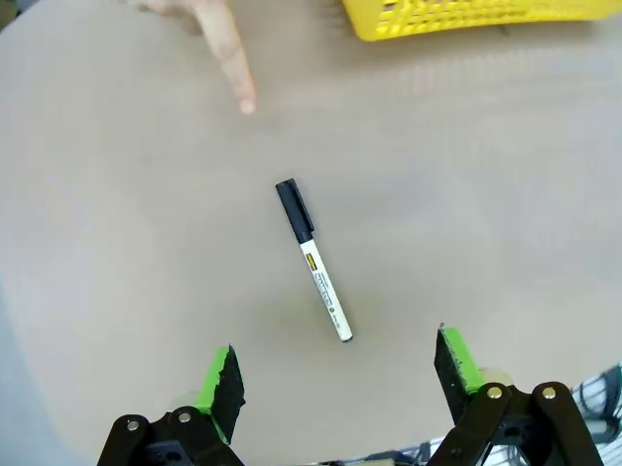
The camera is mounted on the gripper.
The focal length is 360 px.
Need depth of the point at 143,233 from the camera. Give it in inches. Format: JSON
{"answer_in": 11.9}

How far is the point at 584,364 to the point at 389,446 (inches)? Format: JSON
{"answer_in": 8.9}

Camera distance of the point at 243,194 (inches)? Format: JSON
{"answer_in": 11.6}

